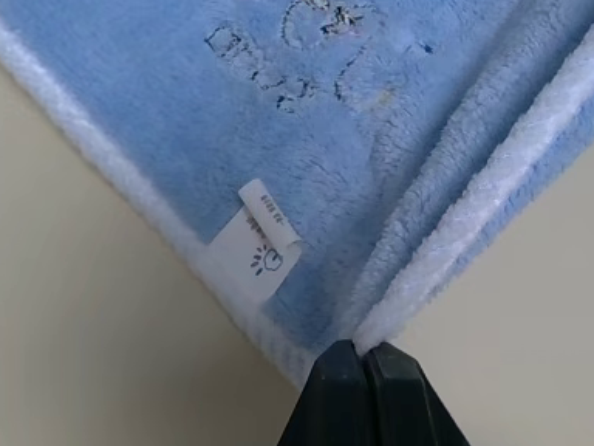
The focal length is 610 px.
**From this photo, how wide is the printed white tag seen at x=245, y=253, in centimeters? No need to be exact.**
2 centimeters

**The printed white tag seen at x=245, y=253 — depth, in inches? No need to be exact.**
6 inches

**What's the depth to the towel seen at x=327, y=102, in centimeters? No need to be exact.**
15 centimeters

